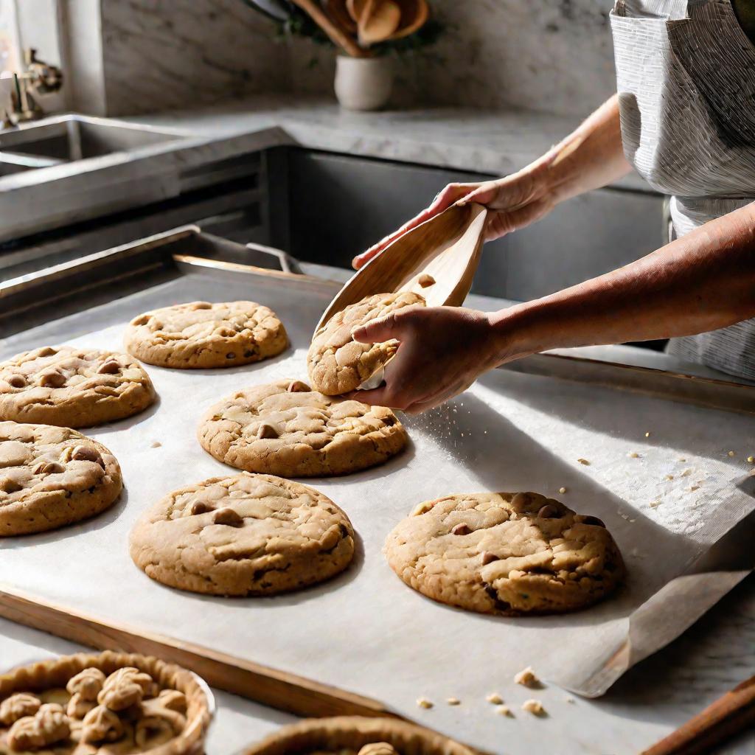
What depth would a depth sensor at the camera report for the wooden spatula at (423, 262)? Reply in plain English.
1.51 meters, roughly.
please estimate depth for point (216, 388)
Reply in plain English.
Roughly 1.55 meters from the viewpoint.
Depth estimate for point (226, 556), please. Reply in plain English.
The depth is 1.26 meters.
What is the depth value of point (691, 246)? Reply in plain English.
Close to 1.25 meters.
Give me the range from the camera to point (94, 422). Reply in plain English.
Around 1.48 meters.
